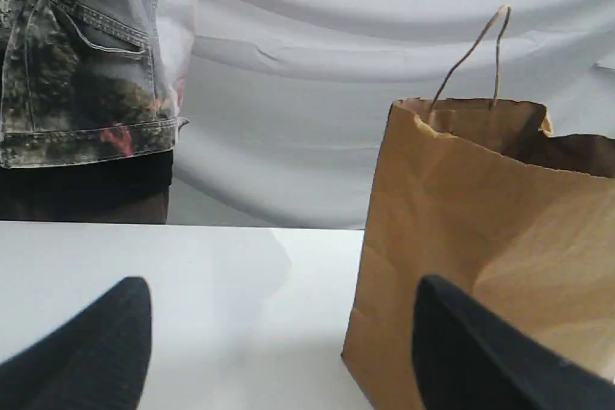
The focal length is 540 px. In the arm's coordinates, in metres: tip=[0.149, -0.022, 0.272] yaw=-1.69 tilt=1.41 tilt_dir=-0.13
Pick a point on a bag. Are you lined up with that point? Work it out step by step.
Bag: pixel (509, 214)
Going straight down, the gripper lands: below the image
Offset right in the image ≈ 0.158 m
Offset up in the image ≈ 0.204 m
Image right, in the arm's axes = (cos(yaw), sin(yaw)) = (cos(-1.69), sin(-1.69)) = (-0.119, -0.993)
Image up, in the arm's axes = (-sin(yaw), cos(yaw)) = (0.993, -0.119)
Move = offset right × image right + offset up × image up = 0.158 × (-0.119, -0.993) + 0.204 × (0.993, -0.119) = (0.184, -0.181) m
New position = tip + move = (0.149, -0.022) + (0.184, -0.181) = (0.333, -0.203) m
Distance to move = √(0.184² + (-0.181)²) = 0.258 m
Lined up (within 0.02 m)? 0.258 ≥ 0.02, so no
